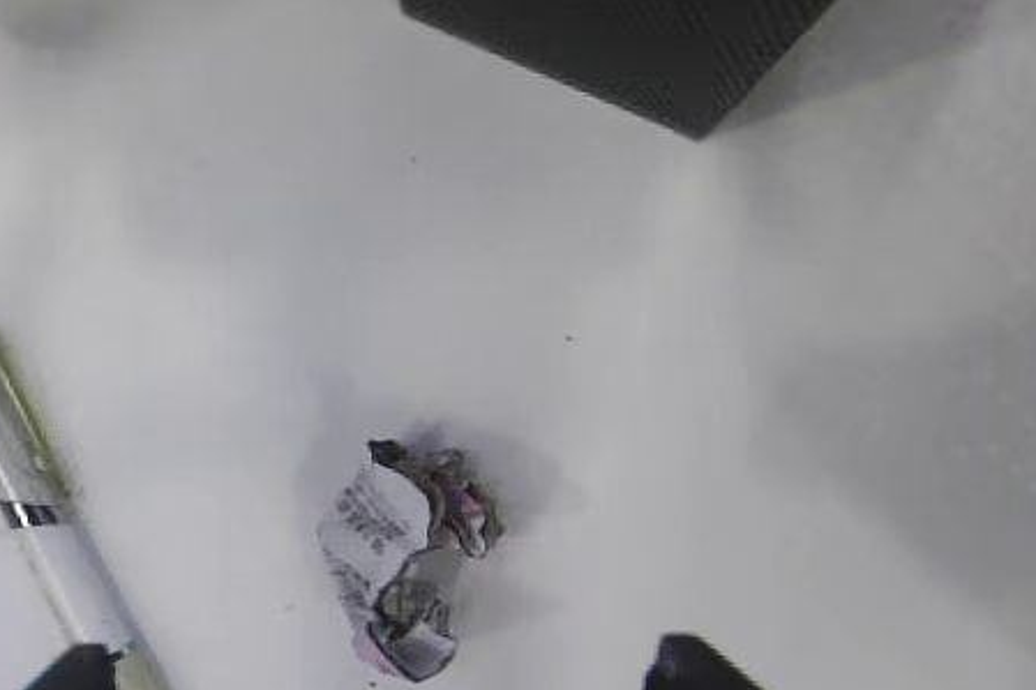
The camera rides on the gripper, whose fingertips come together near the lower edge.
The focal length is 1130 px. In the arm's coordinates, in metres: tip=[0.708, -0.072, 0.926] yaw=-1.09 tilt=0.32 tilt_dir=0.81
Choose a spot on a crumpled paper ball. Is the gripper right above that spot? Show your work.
Crumpled paper ball: pixel (411, 552)
Spot straight below the gripper: (416, 500)
Offset right in the image ~ -0.001 m
Offset up in the image ~ -0.010 m
Image right, in the arm's axes = (cos(yaw), sin(yaw)) = (cos(-1.09), sin(-1.09)) = (0.462, -0.887)
Image up, in the arm's axes = (-sin(yaw), cos(yaw)) = (0.887, 0.462)
Move = offset right * image right + offset up * image up = -0.001 * (0.462, -0.887) + (-0.010) * (0.887, 0.462) = (-0.009, -0.004) m
Target = tip + move = (0.708, -0.072) + (-0.009, -0.004) = (0.699, -0.076) m
Distance to move = sqrt((-0.009)**2 + (-0.004)**2) = 0.010 m
Lined up (within 0.02 m)? 0.010 < 0.02, so yes
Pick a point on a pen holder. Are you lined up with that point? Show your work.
Pen holder: pixel (633, 5)
Spot straight below the gripper: (416, 500)
Offset right in the image ~ 0.035 m
Offset up in the image ~ 0.087 m
Image right, in the arm's axes = (cos(yaw), sin(yaw)) = (cos(-1.09), sin(-1.09)) = (0.462, -0.887)
Image up, in the arm's axes = (-sin(yaw), cos(yaw)) = (0.887, 0.462)
Move = offset right * image right + offset up * image up = 0.035 * (0.462, -0.887) + 0.087 * (0.887, 0.462) = (0.093, 0.009) m
Target = tip + move = (0.708, -0.072) + (0.093, 0.009) = (0.801, -0.063) m
Distance to move = sqrt(0.093**2 + 0.009**2) = 0.093 m
Lined up (within 0.02 m)? 0.093 >= 0.02, so no
